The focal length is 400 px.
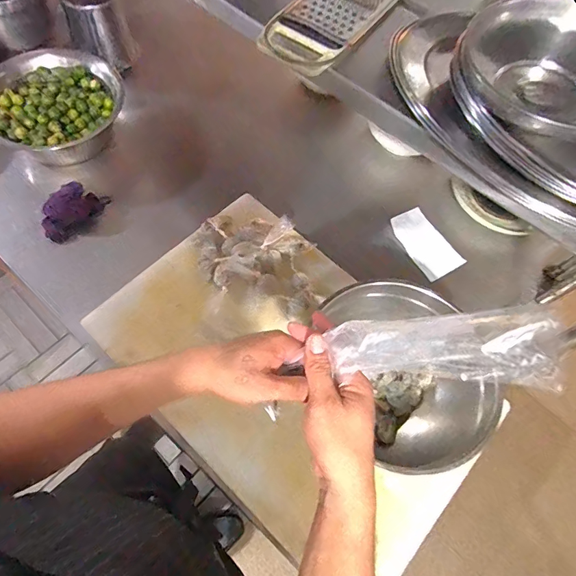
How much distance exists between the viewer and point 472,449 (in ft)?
1.610

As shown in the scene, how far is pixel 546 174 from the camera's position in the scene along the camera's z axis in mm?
514

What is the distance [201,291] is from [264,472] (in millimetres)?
310

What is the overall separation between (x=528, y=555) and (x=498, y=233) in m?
1.067

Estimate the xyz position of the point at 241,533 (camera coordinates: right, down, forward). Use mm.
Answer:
(-148, 763, 1217)

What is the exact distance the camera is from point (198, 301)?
0.682 meters

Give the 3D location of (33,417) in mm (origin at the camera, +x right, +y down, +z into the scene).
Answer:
(-227, 115, 334)

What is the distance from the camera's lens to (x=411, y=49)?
1.803 feet

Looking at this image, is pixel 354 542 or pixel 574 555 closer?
pixel 354 542

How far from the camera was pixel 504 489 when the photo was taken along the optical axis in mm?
1446

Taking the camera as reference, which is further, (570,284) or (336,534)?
(570,284)

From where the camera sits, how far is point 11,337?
4.697 ft

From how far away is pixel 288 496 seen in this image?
0.531 meters

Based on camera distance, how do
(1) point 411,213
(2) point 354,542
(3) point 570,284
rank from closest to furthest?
(2) point 354,542
(3) point 570,284
(1) point 411,213

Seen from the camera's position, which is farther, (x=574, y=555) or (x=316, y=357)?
(x=574, y=555)

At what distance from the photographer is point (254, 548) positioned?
3.943ft

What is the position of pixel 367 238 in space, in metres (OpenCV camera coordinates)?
(0.158, -0.100, 0.843)

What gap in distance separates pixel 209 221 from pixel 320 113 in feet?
1.510

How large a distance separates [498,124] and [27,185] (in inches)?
31.88

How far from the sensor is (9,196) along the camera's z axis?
75.8 cm

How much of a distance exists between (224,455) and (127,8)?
3.165 ft

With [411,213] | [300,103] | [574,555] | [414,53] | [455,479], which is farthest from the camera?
[574,555]

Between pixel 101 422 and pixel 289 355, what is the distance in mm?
191
